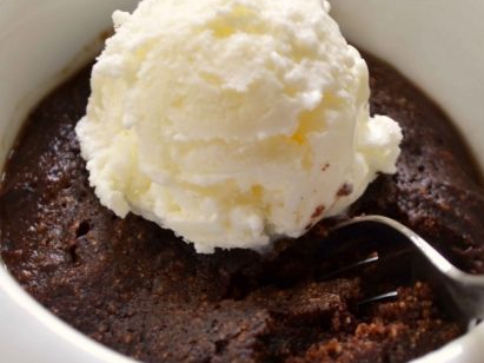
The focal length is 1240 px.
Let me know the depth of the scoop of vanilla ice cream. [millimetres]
215
